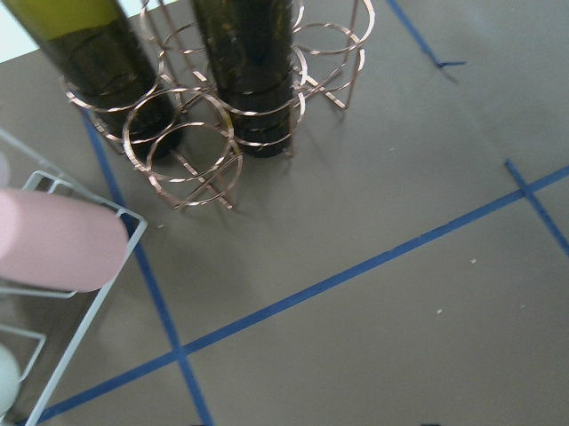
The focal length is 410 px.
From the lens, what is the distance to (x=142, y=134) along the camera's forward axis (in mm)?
410

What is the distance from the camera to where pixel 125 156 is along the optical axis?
1.464ft

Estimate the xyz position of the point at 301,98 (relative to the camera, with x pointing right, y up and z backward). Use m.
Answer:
(0.019, 0.135, -0.476)

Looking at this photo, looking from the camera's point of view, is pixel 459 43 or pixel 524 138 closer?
pixel 524 138

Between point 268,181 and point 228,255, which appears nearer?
point 228,255

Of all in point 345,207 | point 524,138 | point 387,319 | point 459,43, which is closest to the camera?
point 387,319

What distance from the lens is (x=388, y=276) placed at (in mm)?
417

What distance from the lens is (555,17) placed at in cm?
55.6

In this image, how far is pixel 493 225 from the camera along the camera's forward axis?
443mm

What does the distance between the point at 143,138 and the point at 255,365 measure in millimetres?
246

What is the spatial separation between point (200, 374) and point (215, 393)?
0.070ft

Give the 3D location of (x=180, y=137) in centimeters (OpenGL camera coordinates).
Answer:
(-11.5, 8.6, -45.6)

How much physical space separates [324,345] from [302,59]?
323 mm

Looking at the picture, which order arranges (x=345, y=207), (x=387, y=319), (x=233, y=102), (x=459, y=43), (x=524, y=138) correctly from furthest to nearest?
(x=459, y=43) > (x=524, y=138) > (x=345, y=207) > (x=387, y=319) > (x=233, y=102)

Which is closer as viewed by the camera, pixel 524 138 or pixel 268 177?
pixel 268 177

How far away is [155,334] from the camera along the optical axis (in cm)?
38.5

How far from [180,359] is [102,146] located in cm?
24.1

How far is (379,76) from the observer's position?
1.651 feet

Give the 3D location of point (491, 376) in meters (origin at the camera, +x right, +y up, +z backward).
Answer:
(0.194, -0.152, -0.388)

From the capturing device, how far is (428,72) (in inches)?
20.06

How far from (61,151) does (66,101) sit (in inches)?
2.53

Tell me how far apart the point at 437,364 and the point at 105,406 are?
1.000 feet

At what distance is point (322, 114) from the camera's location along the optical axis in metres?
0.479
